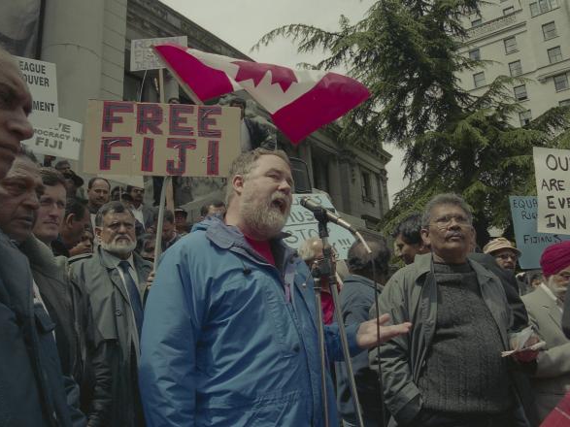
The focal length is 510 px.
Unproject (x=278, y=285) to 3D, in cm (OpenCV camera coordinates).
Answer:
(-3, 32, 223)

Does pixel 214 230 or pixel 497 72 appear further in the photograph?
pixel 497 72

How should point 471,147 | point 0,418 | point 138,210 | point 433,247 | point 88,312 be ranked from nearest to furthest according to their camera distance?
point 0,418 → point 88,312 → point 433,247 → point 138,210 → point 471,147

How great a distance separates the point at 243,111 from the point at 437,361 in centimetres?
458

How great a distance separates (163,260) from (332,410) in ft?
3.15

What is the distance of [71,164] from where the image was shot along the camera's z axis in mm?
8941

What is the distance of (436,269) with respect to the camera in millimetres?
3155

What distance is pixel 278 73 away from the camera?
4.96m

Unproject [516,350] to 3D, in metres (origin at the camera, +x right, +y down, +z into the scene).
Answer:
(1.20, 0.72, 2.67)

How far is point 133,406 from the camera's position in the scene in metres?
2.73

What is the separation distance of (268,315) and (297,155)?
21245 millimetres

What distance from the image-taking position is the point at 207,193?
31.2 ft

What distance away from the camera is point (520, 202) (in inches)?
282

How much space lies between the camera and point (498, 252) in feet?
18.6

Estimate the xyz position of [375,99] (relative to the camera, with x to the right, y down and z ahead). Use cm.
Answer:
(254, -322, 1431)

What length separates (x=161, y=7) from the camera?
14.8 meters

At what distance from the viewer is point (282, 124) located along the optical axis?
490 cm

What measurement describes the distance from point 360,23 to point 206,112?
11.1 metres

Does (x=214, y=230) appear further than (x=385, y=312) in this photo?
No

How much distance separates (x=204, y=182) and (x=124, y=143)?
19.3 feet

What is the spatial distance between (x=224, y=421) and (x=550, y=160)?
519 cm

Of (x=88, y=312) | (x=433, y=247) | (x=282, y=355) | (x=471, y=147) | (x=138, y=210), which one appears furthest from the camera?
(x=471, y=147)
